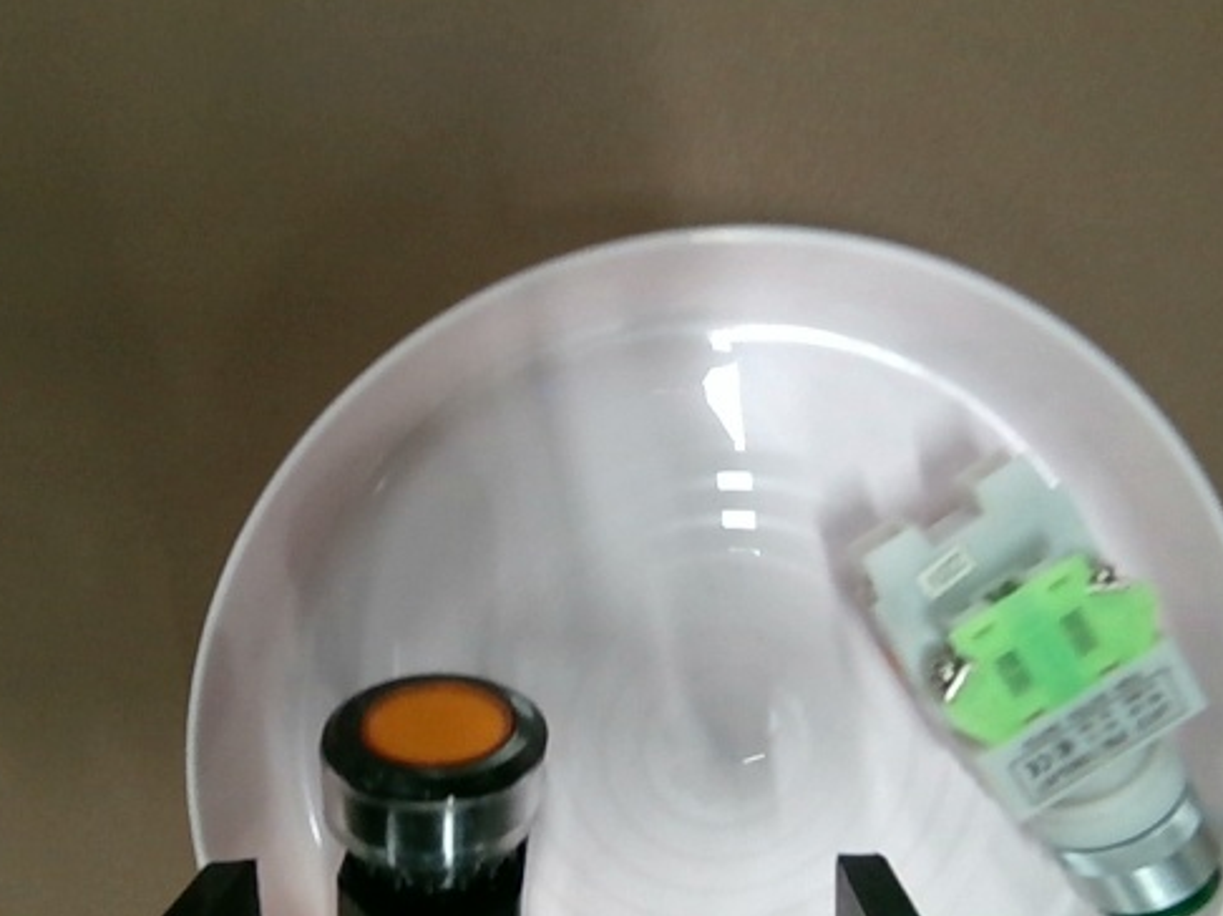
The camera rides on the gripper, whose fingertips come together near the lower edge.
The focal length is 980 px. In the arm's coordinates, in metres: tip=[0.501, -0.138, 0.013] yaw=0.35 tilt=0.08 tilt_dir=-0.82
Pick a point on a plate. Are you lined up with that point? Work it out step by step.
Plate: at (592, 497)
Spot straight below the gripper: (551, 818)
Gap right in the image ≈ 0.008 m
Gap up in the image ≈ 0.061 m
Image right, in the arm's axes = (cos(yaw), sin(yaw)) = (cos(0.35), sin(0.35)) = (0.939, 0.343)
Image up, in the arm's axes = (-sin(yaw), cos(yaw)) = (-0.343, 0.939)
Move = gap right × image right + gap up × image up = 0.008 × (0.939, 0.343) + 0.061 × (-0.343, 0.939) = (-0.013, 0.060) m
Target = tip + move = (0.501, -0.138) + (-0.013, 0.060) = (0.488, -0.078) m
Distance to move = √((-0.013)² + 0.060²) = 0.061 m
Lined up (within 0.02 m)? 0.061 ≥ 0.02, so no
